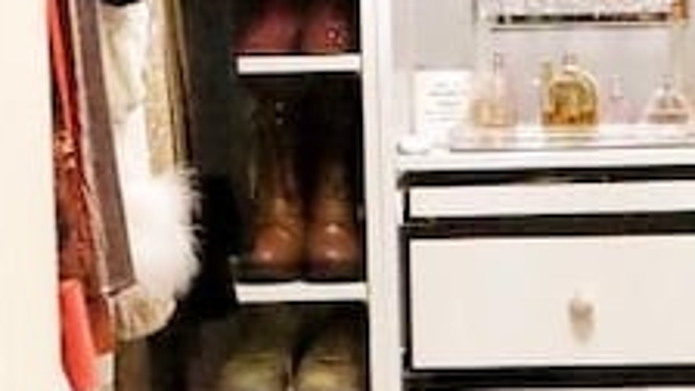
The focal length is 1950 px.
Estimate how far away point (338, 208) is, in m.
2.684
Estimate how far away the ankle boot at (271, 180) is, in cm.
272.3
